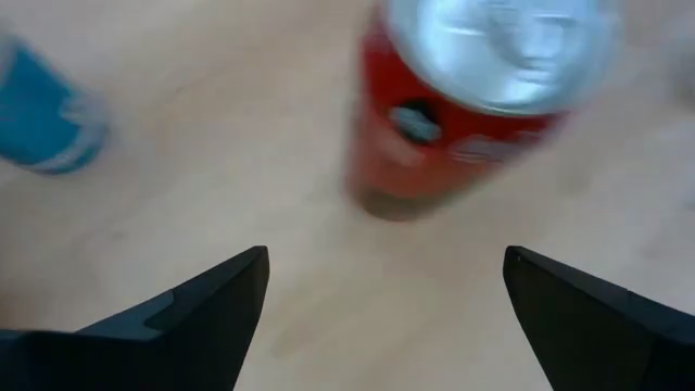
Say how far the tool tip is from the blue can at column 51, row 117. I need it in centimeters. 16.7cm
Where's the red canned beverage at column 481, row 66 relative to the claw, left or right? right
